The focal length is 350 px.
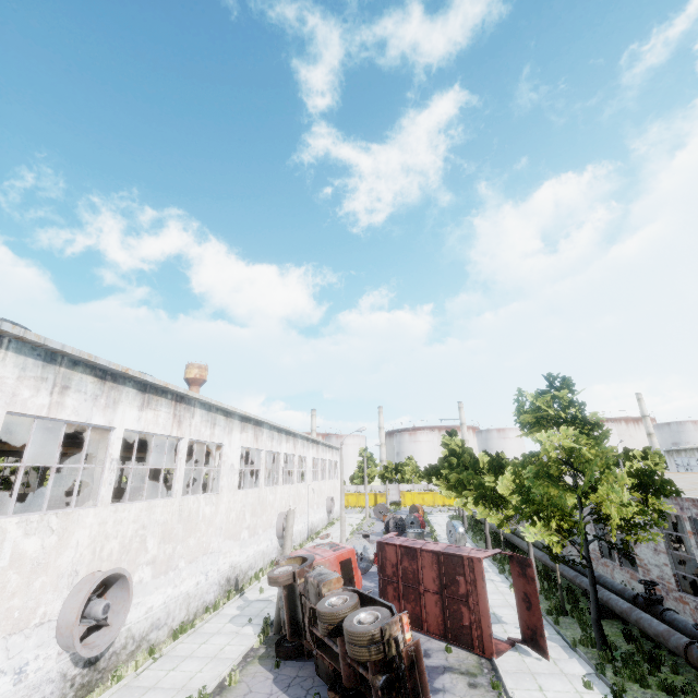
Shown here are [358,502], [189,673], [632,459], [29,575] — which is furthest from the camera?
[632,459]

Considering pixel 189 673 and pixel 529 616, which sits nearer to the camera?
pixel 189 673

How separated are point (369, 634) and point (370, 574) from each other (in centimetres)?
1635

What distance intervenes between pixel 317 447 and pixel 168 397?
1110 inches

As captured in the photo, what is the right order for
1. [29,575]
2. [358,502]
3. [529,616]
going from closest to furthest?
[29,575] < [529,616] < [358,502]

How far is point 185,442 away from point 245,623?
8480 millimetres

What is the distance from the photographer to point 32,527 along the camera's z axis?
9.53 m

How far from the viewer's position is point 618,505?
12352mm

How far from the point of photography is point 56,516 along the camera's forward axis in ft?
33.5

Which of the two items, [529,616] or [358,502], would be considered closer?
[529,616]

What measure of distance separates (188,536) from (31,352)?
1075cm

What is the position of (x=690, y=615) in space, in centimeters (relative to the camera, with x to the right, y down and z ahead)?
(1393, 1086, 1422)

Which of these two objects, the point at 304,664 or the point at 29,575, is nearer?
the point at 29,575

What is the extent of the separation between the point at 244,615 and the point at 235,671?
16.7 feet

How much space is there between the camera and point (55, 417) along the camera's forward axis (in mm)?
10391

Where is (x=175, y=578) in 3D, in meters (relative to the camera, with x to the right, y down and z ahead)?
(-7.51, 9.91, 15.07)

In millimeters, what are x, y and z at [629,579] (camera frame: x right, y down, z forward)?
(14547, 11949, 18078)

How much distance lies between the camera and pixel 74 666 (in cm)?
1041

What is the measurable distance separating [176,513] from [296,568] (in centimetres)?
602

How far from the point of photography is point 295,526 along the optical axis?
3125cm

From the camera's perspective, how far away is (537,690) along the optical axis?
10.4 meters

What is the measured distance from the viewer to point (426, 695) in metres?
8.58

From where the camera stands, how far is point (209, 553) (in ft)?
58.4
